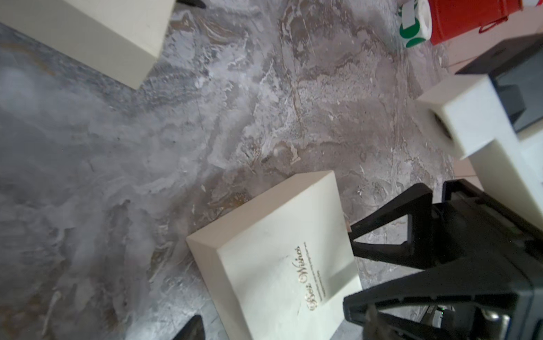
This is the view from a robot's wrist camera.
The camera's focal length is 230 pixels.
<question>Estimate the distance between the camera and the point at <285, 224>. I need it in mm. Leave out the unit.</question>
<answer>117</answer>
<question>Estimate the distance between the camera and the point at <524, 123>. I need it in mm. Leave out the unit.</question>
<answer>92</answer>
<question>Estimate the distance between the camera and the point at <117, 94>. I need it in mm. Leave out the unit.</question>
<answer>110</answer>
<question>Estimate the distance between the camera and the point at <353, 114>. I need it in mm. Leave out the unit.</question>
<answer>235</answer>
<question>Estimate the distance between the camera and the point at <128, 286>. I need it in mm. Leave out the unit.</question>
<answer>104</answer>
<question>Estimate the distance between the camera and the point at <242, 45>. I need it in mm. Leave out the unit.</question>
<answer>155</answer>
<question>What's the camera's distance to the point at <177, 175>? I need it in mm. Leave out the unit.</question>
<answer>122</answer>
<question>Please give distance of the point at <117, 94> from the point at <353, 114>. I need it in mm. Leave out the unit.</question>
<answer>197</answer>
